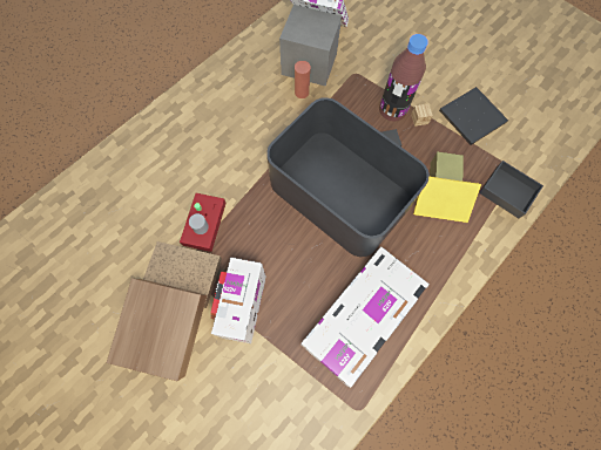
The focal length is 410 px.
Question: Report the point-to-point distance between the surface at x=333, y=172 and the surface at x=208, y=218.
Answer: about 25.3cm

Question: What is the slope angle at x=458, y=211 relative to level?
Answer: about 48 deg

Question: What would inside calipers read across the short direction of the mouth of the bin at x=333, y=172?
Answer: about 16.1cm

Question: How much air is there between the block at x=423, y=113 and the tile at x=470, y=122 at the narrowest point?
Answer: about 3.1cm

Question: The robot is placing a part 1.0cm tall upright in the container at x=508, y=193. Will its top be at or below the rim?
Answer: yes

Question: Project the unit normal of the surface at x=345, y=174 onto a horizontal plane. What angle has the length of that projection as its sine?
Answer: about 0 deg

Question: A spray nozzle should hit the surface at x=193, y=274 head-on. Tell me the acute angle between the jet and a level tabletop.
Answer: about 90 deg

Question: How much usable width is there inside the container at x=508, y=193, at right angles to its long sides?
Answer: about 6.8cm

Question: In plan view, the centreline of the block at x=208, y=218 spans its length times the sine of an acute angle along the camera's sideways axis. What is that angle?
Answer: about 10 deg

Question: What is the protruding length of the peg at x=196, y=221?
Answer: about 3.0cm

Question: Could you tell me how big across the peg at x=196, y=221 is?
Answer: about 2.8cm

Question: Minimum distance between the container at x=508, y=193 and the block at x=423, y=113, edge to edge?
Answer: about 15.7cm

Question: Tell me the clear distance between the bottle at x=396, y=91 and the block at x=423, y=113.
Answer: about 0.9cm

